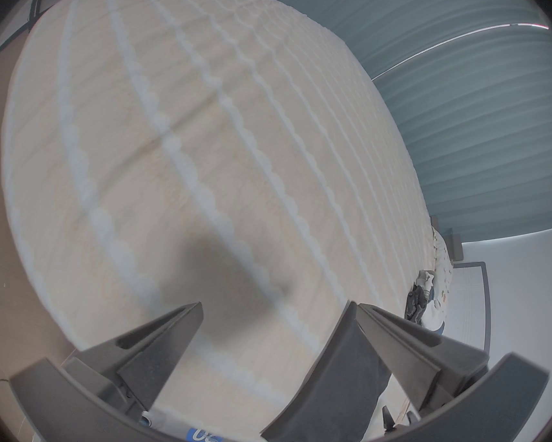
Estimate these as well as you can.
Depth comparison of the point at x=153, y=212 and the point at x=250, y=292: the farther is the point at x=250, y=292.
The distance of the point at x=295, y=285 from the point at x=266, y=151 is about 0.151 meters.
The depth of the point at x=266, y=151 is 0.180 meters.
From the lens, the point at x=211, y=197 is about 0.136 meters away.
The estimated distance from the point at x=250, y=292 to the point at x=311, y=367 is 0.138 meters.
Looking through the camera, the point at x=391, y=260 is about 0.352 meters away.
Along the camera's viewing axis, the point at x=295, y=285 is 0.172 meters out.
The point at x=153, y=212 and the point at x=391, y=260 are 0.458 meters apart.
